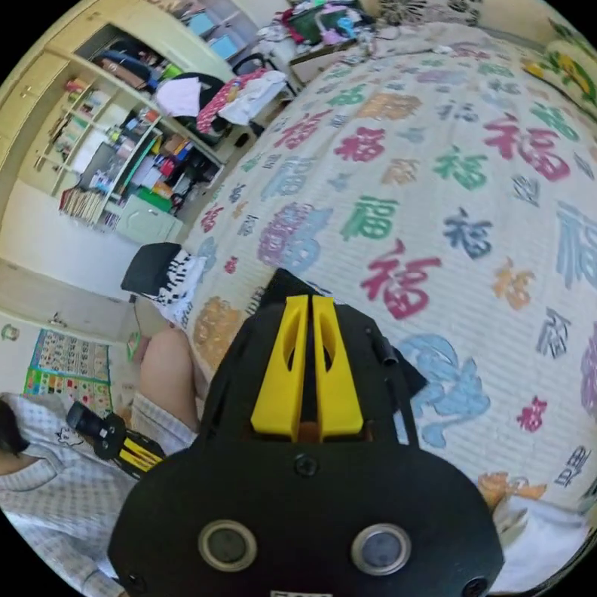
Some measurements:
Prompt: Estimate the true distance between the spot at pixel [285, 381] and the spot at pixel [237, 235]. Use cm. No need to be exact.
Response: 57 centimetres

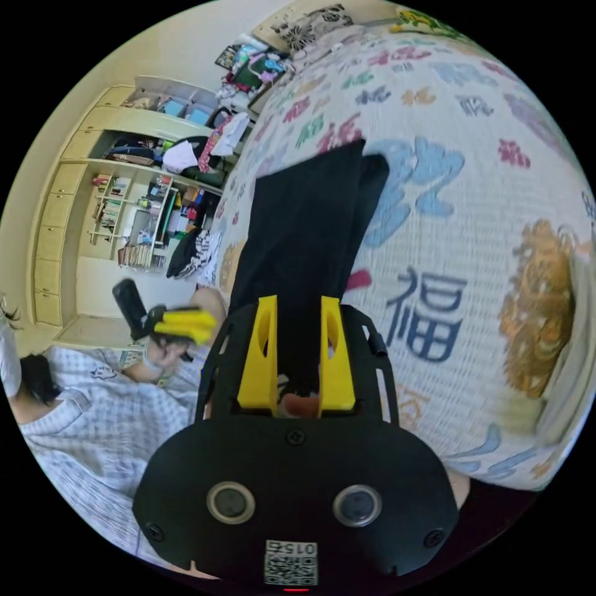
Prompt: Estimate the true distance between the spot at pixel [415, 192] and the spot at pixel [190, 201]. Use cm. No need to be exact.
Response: 251 centimetres

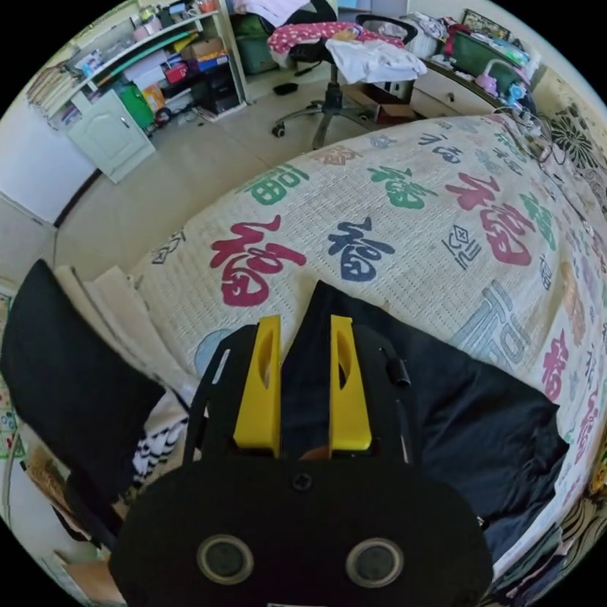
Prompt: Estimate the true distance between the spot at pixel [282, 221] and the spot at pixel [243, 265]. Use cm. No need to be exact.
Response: 8 centimetres

